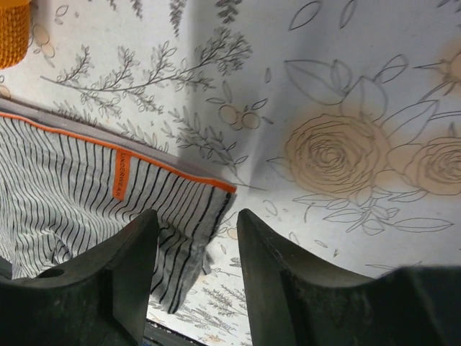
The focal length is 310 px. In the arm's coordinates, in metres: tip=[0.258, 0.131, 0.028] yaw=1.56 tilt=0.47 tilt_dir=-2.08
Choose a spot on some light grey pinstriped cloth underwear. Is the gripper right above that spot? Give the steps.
Light grey pinstriped cloth underwear: pixel (46, 189)
Where the gripper would land: (209, 195)
Offset right in the image ≈ -0.130 m
Offset up in the image ≈ -0.040 m
Image right, in the arm's axes = (cos(yaw), sin(yaw)) = (cos(1.56), sin(1.56)) = (0.011, 1.000)
Image up, in the arm's axes = (-sin(yaw), cos(yaw)) = (-1.000, 0.011)
Move = offset right · image right + offset up · image up = -0.130 · (0.011, 1.000) + (-0.040) · (-1.000, 0.011) = (0.039, -0.130) m
Goal = tip + move = (0.258, 0.131) + (0.039, -0.130) = (0.297, 0.001) m
Length of the move = √(0.039² + (-0.130)²) = 0.136 m
Lined up (within 0.02 m)? 0.136 ≥ 0.02, so no
